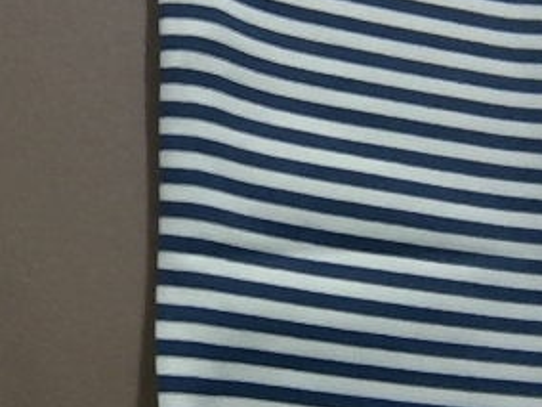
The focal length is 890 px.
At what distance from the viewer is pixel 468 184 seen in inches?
7.53

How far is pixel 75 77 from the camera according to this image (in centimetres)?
16.5

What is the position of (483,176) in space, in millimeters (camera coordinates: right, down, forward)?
(43, -6, 193)

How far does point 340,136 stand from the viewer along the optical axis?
0.183 meters

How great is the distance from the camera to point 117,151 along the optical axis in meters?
0.167

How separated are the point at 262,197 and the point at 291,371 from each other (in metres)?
0.034

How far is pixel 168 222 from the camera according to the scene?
0.548 feet

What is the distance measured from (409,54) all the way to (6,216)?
0.089m

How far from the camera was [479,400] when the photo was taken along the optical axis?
186 mm

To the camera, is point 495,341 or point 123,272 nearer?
point 123,272

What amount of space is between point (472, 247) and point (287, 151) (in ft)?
0.145

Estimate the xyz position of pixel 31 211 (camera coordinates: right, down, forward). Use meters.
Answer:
(-0.044, 0.001, 0.159)

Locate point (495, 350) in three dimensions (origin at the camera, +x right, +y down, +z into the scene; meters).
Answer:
(0.045, 0.030, 0.189)

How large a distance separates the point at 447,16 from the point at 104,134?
7.8cm

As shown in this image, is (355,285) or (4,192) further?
(355,285)

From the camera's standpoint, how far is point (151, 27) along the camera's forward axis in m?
0.172

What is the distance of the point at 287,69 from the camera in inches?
7.10

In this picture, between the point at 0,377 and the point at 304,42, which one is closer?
the point at 0,377

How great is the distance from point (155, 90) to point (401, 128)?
0.052 metres

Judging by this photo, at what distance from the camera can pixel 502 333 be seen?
19.0 cm

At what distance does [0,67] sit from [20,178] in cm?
2.1
